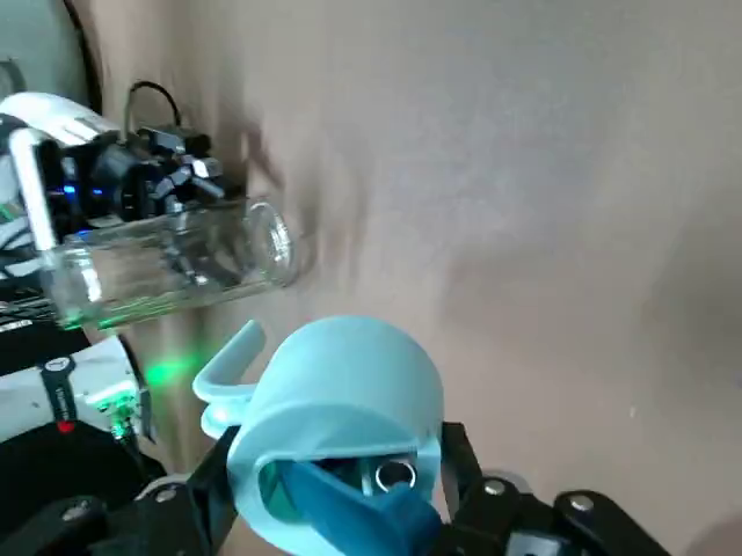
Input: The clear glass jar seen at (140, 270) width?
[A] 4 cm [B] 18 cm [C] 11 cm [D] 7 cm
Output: D
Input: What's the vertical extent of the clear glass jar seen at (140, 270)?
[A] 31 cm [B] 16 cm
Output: B
